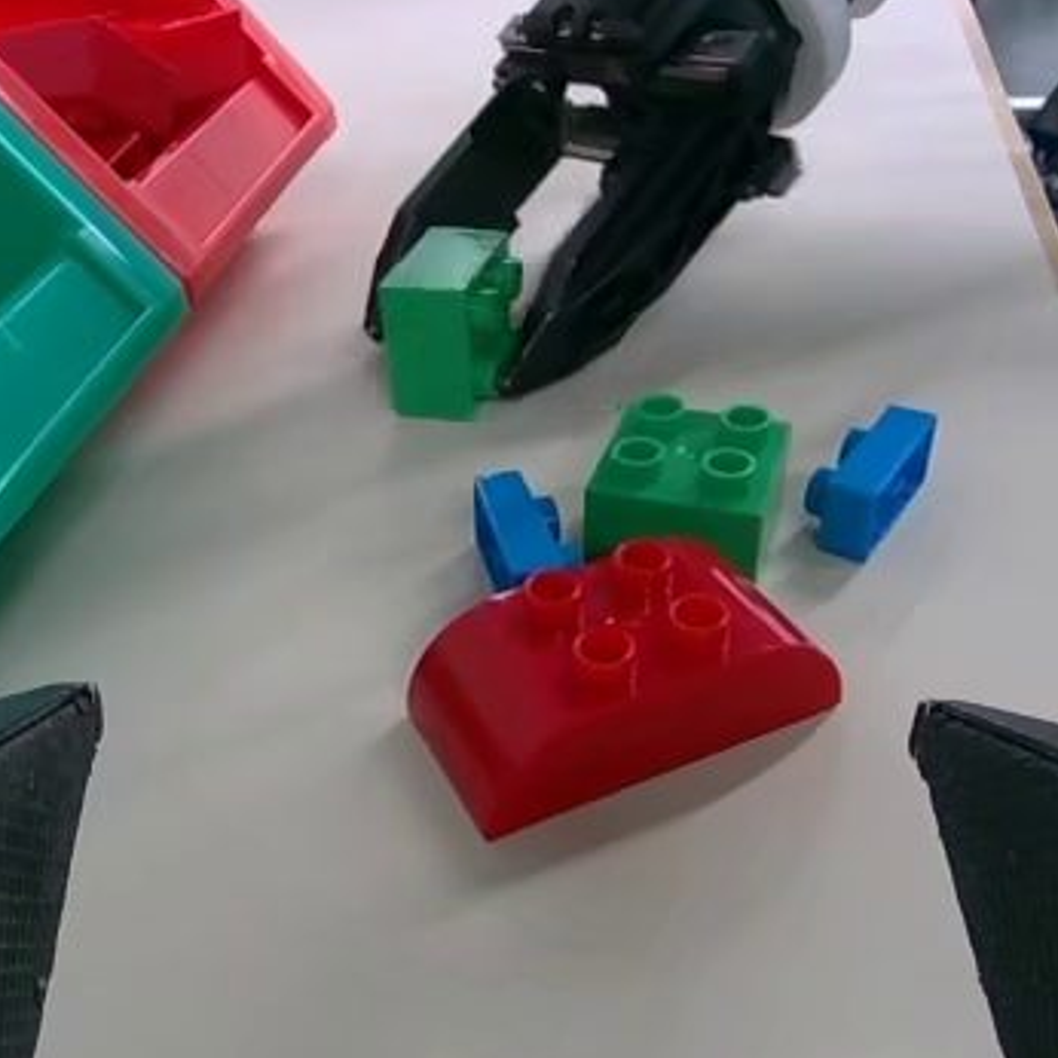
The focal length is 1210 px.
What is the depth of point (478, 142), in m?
0.314
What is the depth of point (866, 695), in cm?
21.3
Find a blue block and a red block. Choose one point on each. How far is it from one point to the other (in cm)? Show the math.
Blue block: pixel (863, 493), depth ≈ 22.9 cm
Red block: pixel (625, 668), depth ≈ 18.4 cm
Difference in the image plane ≈ 6.3 cm
Depth difference = 22.9 - 18.4 = 4.5 cm
Total distance = sqrt(difference in the image plane^2 + depth difference^2) = sqrt(6.3^2 + 4.5^2) = 7.7 cm
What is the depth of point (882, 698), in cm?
21.2
